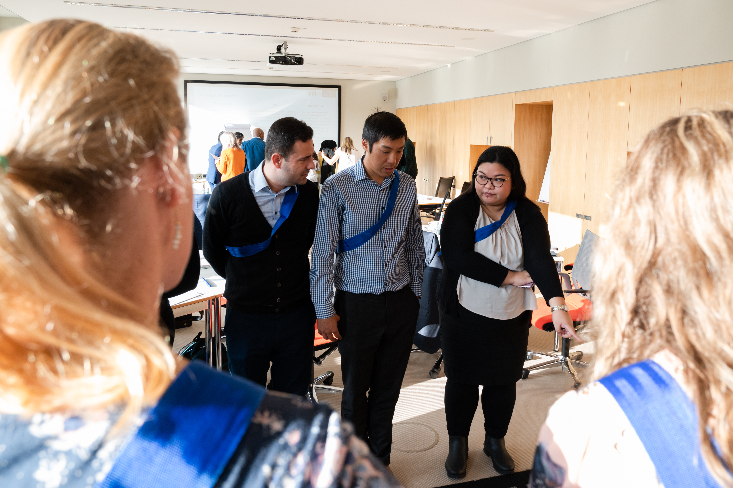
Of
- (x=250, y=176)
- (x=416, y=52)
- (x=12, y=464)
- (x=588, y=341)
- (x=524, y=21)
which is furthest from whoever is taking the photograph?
(x=416, y=52)

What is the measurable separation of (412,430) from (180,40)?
22.3 ft

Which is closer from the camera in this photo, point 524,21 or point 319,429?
point 319,429

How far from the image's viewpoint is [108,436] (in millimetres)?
408

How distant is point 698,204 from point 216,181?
821 centimetres

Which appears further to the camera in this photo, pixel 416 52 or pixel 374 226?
pixel 416 52

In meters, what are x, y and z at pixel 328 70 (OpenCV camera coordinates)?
(-0.82, -3.71, 10.66)

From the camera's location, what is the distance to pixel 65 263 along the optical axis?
402 millimetres

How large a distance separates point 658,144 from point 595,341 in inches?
15.1

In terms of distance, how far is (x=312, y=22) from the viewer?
242 inches

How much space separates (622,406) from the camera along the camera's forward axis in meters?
0.70

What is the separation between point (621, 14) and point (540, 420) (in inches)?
182

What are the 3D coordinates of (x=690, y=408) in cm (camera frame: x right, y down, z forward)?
(44, 22, 68)

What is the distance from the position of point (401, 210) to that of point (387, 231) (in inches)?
5.9

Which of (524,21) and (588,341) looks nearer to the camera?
(588,341)

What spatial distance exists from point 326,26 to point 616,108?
3.61 metres

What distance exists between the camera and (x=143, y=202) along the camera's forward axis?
0.48m

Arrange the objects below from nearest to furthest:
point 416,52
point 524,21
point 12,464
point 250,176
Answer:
point 12,464, point 250,176, point 524,21, point 416,52

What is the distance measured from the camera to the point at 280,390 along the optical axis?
8.00 feet

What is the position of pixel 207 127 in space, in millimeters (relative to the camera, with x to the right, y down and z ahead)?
(-3596, -2631, 11258)

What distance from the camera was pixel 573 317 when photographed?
11.3 feet

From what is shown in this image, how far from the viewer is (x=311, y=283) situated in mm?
2234

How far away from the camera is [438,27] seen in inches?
251
